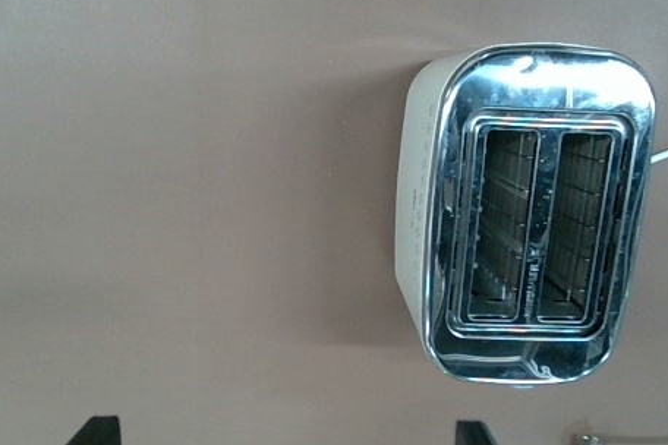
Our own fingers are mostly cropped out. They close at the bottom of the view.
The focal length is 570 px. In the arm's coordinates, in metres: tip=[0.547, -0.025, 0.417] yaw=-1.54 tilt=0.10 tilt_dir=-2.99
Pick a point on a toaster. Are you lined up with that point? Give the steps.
Toaster: at (526, 136)
Where the gripper would land: (310, 196)
Error right in the picture: about 0.154 m
Error up in the picture: about 0.067 m
Picture right, in the arm's axes = (cos(yaw), sin(yaw)) = (cos(-1.54), sin(-1.54)) = (0.031, -1.000)
Picture up, in the arm's axes = (-sin(yaw), cos(yaw)) = (1.000, 0.031)
Move = error right * picture right + error up * picture up = 0.154 * (0.031, -1.000) + 0.067 * (1.000, 0.031) = (0.072, -0.152) m
New position = tip + move = (0.547, -0.025) + (0.072, -0.152) = (0.619, -0.177) m
Distance to move = sqrt(0.072^2 + (-0.152)^2) = 0.168 m
Lined up (within 0.02 m)? 0.168 >= 0.02, so no
